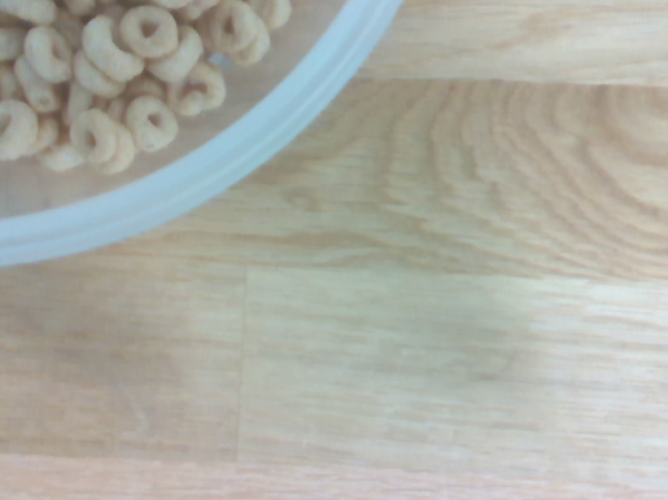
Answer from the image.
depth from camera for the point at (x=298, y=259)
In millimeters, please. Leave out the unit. 195
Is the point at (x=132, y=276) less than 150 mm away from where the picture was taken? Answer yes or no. no
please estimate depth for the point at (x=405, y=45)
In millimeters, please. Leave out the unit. 197
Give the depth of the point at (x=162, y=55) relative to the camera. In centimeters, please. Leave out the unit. 17.4
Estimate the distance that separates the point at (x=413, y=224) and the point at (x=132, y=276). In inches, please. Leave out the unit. 2.8
